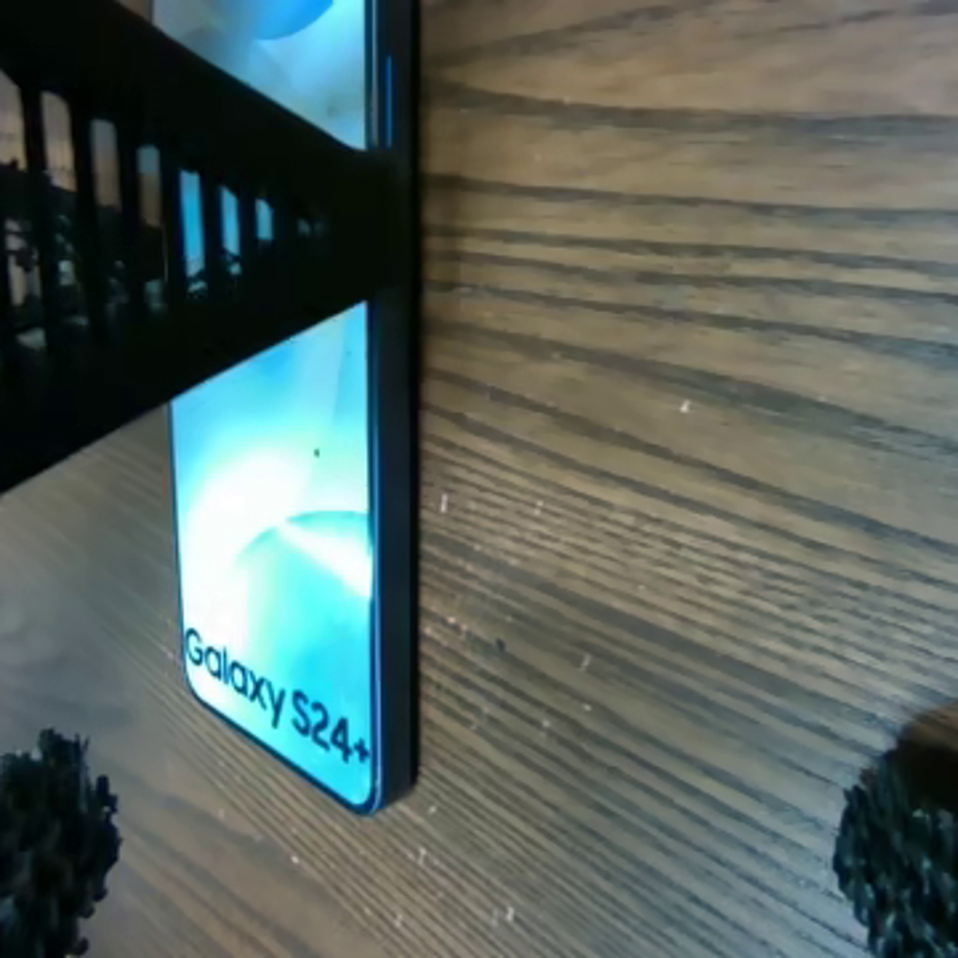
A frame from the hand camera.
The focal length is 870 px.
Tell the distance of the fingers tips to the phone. 8.5 centimetres
